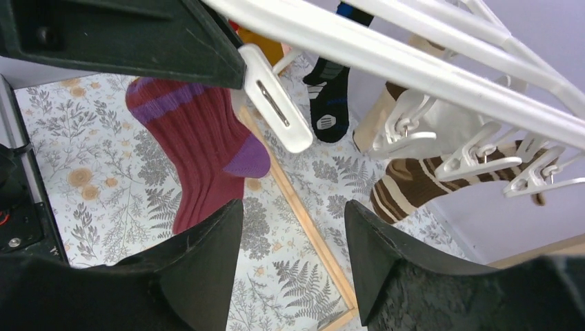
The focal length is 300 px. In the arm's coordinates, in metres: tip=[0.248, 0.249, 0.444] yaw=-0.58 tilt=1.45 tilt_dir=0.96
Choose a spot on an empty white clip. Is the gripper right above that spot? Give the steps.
Empty white clip: at (276, 103)
Spot straight below the gripper: (234, 315)
Gap right in the picture ≈ -0.017 m (measured parallel to the ground, though from here the point appears right of the landing spot)
Gap up in the picture ≈ 0.031 m
Picture right, in the arm's axes = (cos(yaw), sin(yaw)) = (cos(-0.58), sin(-0.58)) = (0.836, -0.548)
Picture up, in the arm's axes = (-sin(yaw), cos(yaw)) = (0.548, 0.836)
Move = gap right * picture right + gap up * picture up = -0.017 * (0.836, -0.548) + 0.031 * (0.548, 0.836) = (0.003, 0.035) m
Target = tip + move = (0.248, 0.249) + (0.003, 0.035) = (0.251, 0.284) m
Length of the move = sqrt(0.003^2 + 0.035^2) = 0.035 m
Lined up (within 0.02 m)? 0.035 >= 0.02, so no
